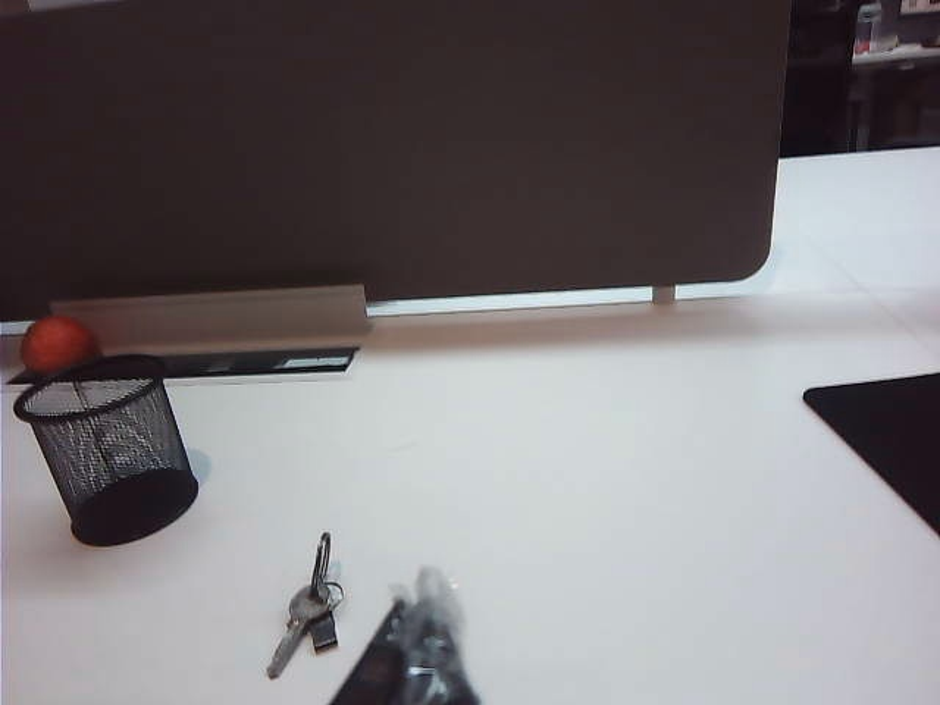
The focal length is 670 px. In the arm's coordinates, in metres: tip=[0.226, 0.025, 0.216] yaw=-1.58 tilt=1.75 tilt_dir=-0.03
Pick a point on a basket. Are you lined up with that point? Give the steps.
Basket: pixel (110, 448)
Going straight down, the gripper lands: below the image
Offset right in the image ≈ -0.244 m
Offset up in the image ≈ 0.296 m
Image right, in the arm's axes = (cos(yaw), sin(yaw)) = (cos(-1.58), sin(-1.58)) = (-0.009, -1.000)
Image up, in the arm's axes = (-sin(yaw), cos(yaw)) = (1.000, -0.009)
Move = offset right * image right + offset up * image up = -0.244 * (-0.009, -1.000) + 0.296 * (1.000, -0.009) = (0.298, 0.241) m
New position = tip + move = (0.226, 0.025) + (0.298, 0.241) = (0.524, 0.266) m
Length of the move = sqrt(0.298^2 + 0.241^2) = 0.383 m
Lined up (within 0.02 m)? 0.383 >= 0.02, so no
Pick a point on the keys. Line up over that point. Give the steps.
Keys: pixel (307, 602)
Going straight down, the gripper lands: below the image
Offset right in the image ≈ -0.109 m
Offset up in the image ≈ 0.219 m
Image right, in the arm's axes = (cos(yaw), sin(yaw)) = (cos(-1.58), sin(-1.58)) = (-0.009, -1.000)
Image up, in the arm's axes = (-sin(yaw), cos(yaw)) = (1.000, -0.009)
Move = offset right * image right + offset up * image up = -0.109 * (-0.009, -1.000) + 0.219 * (1.000, -0.009) = (0.220, 0.107) m
New position = tip + move = (0.226, 0.025) + (0.220, 0.107) = (0.446, 0.132) m
Length of the move = sqrt(0.220^2 + 0.107^2) = 0.245 m
Lined up before the move (within 0.02 m)? 0.245 >= 0.02, so no
